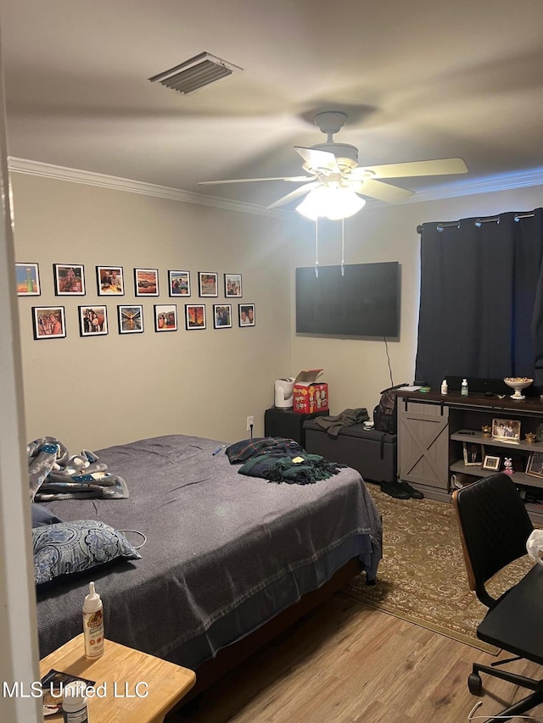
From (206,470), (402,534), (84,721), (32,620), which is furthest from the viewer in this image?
(402,534)

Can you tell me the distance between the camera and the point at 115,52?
2166 millimetres

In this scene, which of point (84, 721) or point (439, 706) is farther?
point (439, 706)

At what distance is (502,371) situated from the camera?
4.59 meters

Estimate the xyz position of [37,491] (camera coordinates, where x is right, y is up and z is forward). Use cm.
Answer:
(-120, -67, 281)

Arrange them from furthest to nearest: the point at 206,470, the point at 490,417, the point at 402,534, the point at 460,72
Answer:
the point at 490,417 > the point at 402,534 > the point at 206,470 > the point at 460,72

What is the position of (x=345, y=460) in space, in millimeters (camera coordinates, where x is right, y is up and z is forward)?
(690, -922, 5074)

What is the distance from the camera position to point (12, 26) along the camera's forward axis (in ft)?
6.36

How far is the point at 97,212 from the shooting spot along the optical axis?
13.9 feet

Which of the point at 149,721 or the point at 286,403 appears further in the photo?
the point at 286,403

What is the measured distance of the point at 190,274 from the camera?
498 cm

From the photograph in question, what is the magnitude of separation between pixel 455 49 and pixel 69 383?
3.29 m

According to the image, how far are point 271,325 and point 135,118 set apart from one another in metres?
3.19

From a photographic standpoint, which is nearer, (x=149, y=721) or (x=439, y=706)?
(x=149, y=721)

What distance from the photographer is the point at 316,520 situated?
279 centimetres

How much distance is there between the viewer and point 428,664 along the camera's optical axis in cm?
254

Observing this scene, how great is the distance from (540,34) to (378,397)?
3801 millimetres

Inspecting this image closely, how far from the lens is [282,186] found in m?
4.61

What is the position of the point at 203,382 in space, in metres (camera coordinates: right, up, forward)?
(-0.65, -0.20, 5.18)

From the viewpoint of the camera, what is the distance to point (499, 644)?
1.81m

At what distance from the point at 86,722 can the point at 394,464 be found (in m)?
3.93

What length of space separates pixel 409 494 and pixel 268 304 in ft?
7.92

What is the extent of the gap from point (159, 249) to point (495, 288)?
2868mm
